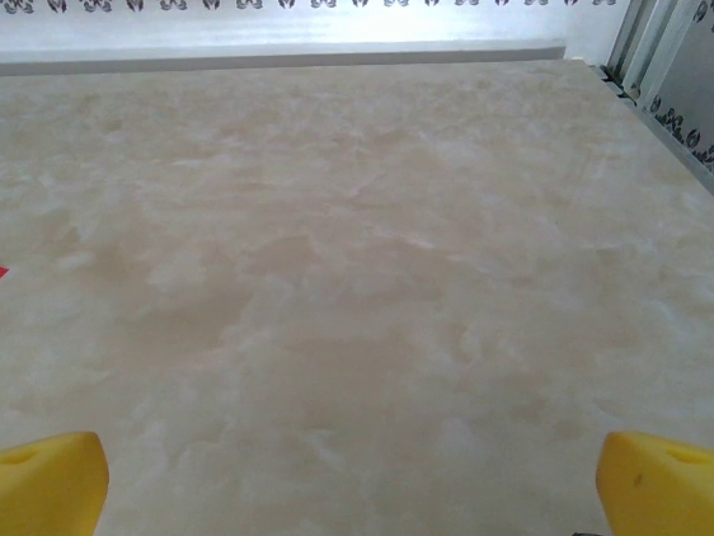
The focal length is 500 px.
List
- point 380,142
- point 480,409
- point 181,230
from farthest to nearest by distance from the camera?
point 380,142 > point 181,230 > point 480,409

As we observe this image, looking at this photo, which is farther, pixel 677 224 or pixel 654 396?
pixel 677 224

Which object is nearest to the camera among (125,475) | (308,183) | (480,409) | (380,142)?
(125,475)

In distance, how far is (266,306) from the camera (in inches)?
9.10

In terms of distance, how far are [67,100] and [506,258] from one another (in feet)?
1.085

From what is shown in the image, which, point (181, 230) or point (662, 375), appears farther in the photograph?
point (181, 230)

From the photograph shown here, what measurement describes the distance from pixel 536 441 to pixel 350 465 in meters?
0.071

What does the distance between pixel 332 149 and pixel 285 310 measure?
5.44 inches

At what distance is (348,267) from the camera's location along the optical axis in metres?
0.251

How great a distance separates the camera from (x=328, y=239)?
0.265 m

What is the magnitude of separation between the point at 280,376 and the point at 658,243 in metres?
0.214

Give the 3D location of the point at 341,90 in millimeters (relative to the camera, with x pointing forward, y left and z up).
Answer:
(386, 12, 137)

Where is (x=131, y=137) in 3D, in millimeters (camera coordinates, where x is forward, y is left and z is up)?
(330, 150, 87)

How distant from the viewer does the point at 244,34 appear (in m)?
0.417

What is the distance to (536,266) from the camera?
0.256 m

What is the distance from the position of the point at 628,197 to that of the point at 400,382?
0.638 feet

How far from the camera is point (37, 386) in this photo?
198 mm

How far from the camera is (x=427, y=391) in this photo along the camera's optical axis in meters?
0.202

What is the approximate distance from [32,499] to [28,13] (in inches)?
17.61

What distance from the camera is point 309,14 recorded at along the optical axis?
41.4cm

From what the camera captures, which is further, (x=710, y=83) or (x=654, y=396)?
(x=710, y=83)

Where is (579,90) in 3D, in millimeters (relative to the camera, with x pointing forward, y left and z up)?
(396, -177, 141)

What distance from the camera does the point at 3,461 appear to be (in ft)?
0.253
